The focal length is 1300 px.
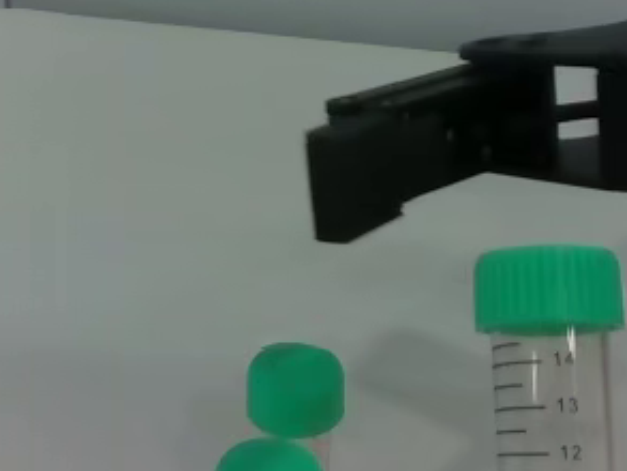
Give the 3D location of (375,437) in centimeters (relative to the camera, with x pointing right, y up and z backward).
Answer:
(2.1, -7.0, -45.7)

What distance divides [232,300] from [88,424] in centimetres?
9.7

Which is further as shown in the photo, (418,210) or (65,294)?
(418,210)

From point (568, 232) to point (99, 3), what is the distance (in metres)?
0.369

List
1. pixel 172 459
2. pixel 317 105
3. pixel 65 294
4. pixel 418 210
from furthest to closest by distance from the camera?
pixel 317 105, pixel 418 210, pixel 65 294, pixel 172 459

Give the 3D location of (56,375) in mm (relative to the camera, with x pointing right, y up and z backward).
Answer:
(-94, -51, -474)

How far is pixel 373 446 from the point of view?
1.486ft

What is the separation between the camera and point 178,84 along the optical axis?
0.720 metres

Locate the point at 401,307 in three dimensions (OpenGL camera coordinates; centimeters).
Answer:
(3.5, -2.9, -53.2)

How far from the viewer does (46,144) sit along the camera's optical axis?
640mm

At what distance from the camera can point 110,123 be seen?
669mm

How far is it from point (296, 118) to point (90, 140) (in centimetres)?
11.1

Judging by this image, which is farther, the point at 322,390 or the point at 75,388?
the point at 75,388

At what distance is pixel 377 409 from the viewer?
0.472 metres

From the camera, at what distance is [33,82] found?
709 mm

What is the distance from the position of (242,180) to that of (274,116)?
0.258 ft

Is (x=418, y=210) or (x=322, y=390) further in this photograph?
(x=418, y=210)

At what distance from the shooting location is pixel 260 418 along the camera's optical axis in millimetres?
276

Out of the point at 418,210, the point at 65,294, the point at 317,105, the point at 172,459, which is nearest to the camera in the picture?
the point at 172,459

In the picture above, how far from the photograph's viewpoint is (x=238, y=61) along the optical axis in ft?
2.476

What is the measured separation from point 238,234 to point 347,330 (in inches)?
3.37

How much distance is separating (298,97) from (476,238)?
171 millimetres

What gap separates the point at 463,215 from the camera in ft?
1.989
